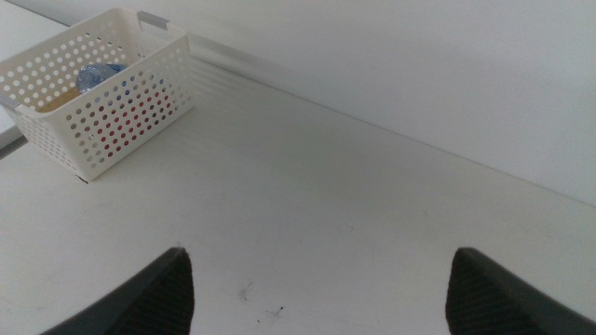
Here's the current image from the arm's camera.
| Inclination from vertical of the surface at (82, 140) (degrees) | 6 deg |
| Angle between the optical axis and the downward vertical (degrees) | 43 deg |
